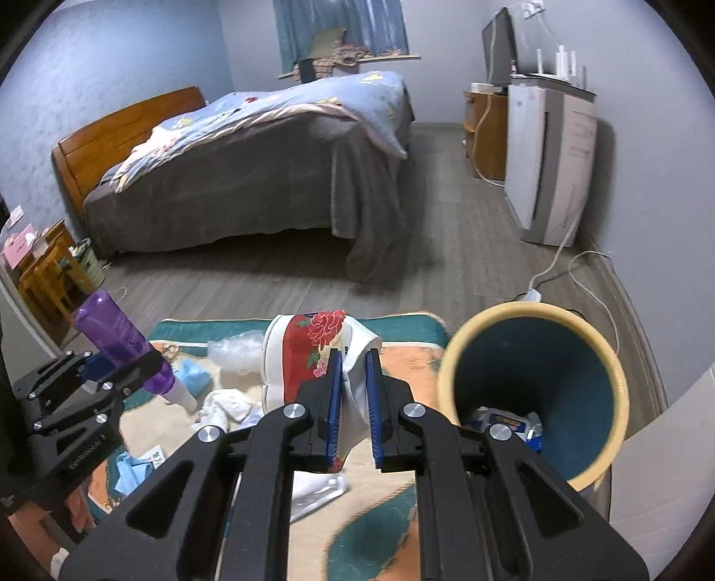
Of point (509, 318) and point (491, 205), the one with the larger depth is point (491, 205).
Of point (147, 244) and point (297, 361), the more distant from the viewpoint is point (147, 244).
Point (515, 314) is at a depth of 32.3 cm.
The Euclidean distance from point (491, 205) to point (515, 314) measures 95.5 cm.
